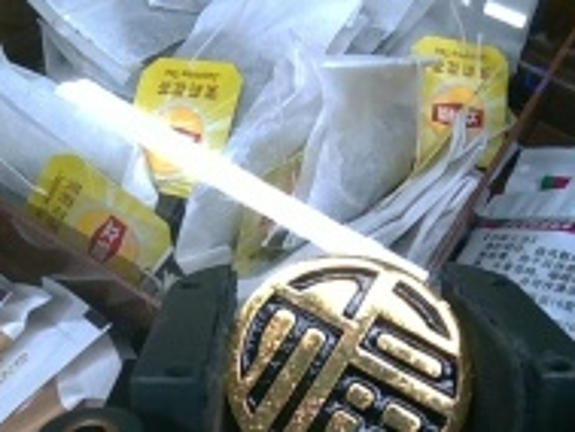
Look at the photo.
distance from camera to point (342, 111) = 145 millimetres.
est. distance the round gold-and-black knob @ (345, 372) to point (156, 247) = 74 millimetres.
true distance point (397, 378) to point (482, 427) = 12 millimetres.
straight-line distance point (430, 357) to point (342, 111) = 78 millimetres.
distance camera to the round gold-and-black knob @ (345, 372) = 78 millimetres.
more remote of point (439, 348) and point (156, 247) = Point (156, 247).
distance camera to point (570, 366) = 68 millimetres.
